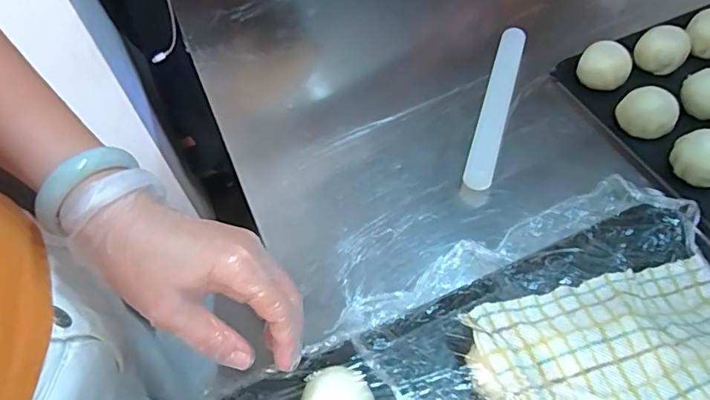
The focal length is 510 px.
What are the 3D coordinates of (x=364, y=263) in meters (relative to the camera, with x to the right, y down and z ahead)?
(0.008, 0.056, 0.444)

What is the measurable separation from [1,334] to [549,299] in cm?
35.6

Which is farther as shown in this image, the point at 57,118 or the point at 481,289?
the point at 481,289

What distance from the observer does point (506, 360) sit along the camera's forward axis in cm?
34.5

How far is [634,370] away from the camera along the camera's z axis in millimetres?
343

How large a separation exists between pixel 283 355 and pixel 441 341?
0.127m

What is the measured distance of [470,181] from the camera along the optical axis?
0.469 m

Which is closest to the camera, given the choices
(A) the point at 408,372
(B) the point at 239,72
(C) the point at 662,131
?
(A) the point at 408,372

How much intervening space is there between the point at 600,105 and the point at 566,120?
0.133 feet

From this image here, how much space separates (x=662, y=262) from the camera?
41.6 centimetres

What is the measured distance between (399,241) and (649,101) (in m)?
0.274

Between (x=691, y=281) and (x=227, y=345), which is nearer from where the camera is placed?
(x=227, y=345)

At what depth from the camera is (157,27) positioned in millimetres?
904

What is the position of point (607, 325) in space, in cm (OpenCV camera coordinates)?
(18.0, 8.9, 36.3)

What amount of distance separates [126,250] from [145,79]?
0.833 m

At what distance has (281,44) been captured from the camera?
63.8 centimetres

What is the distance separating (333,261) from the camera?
1.474 feet

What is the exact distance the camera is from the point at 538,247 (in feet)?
1.385

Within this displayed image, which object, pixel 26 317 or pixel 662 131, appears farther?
pixel 662 131

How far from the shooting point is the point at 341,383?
344mm

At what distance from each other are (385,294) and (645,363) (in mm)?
190

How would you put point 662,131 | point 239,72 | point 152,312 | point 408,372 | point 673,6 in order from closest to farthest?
point 152,312 < point 408,372 < point 662,131 < point 673,6 < point 239,72

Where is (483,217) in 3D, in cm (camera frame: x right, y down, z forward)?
(11.6, 1.6, 46.1)
